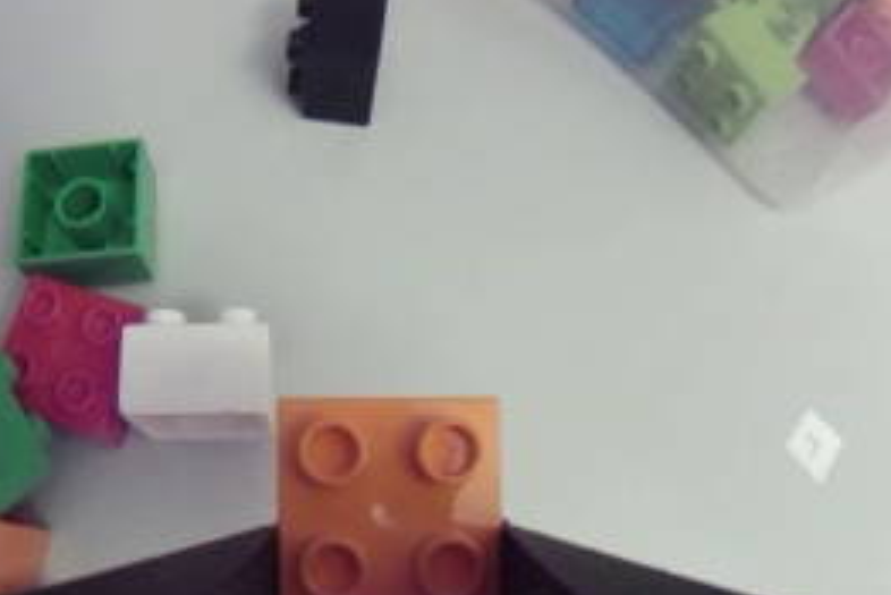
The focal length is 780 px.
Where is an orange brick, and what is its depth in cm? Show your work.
Location: (392, 501)
Endpoints: (277, 506), (498, 506)
Size in the image = 498 − 277 = 221 px
Actual size ≈ 3.0 cm
Depth = focal length × actual size ÷ size in the image = 780 × 3.0 ÷ 221 = 10.6 cm
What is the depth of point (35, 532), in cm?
15.5
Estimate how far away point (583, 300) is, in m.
0.203
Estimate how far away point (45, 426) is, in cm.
16.0
